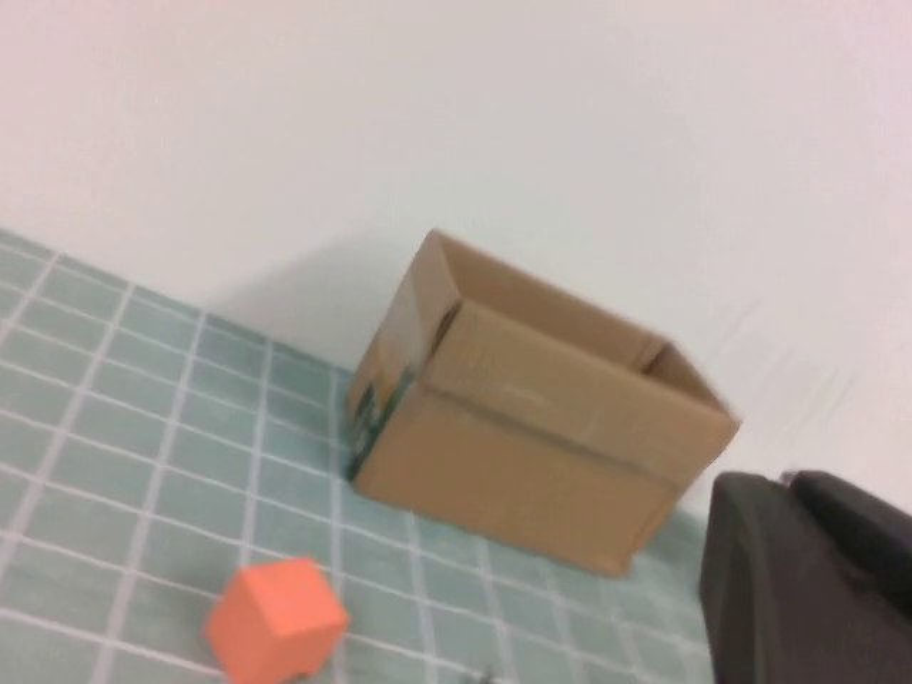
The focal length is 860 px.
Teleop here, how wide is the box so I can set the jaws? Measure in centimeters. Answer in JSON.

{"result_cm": 21.9}

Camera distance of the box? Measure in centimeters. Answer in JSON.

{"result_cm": 49.3}

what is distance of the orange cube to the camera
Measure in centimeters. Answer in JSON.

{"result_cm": 33.1}

